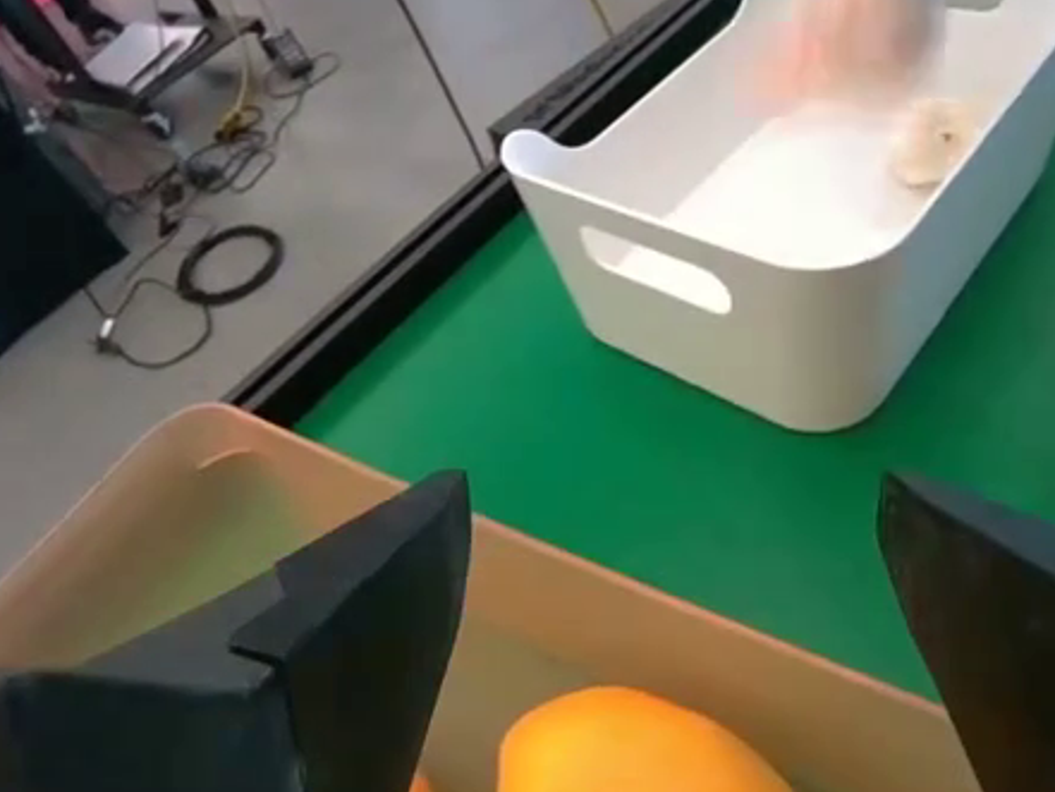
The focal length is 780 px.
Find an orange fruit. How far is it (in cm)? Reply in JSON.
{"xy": [625, 754], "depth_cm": 15.9}
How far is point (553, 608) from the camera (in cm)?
19.4
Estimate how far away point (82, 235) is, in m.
1.98
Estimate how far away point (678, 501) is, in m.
0.26
